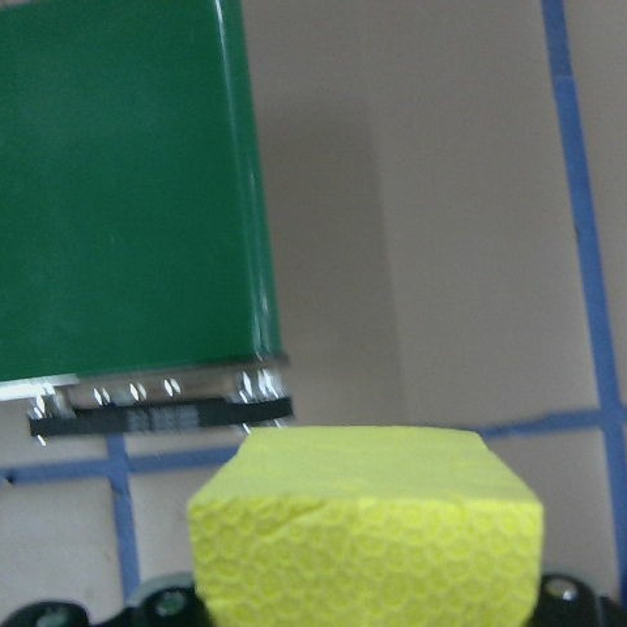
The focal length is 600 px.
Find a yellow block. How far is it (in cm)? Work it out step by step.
Position in the image: (329, 525)
Opposite edges: (191, 527), (541, 527)
Span in pixels = 541 - 191 = 350 px
Real span ≈ 5.9 cm
Distance = focal length * real span / span in pixels = 600 * 5.9 / 350 = 10.1 cm
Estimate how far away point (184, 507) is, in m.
0.302
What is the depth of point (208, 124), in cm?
22.7
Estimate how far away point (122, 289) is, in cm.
22.8
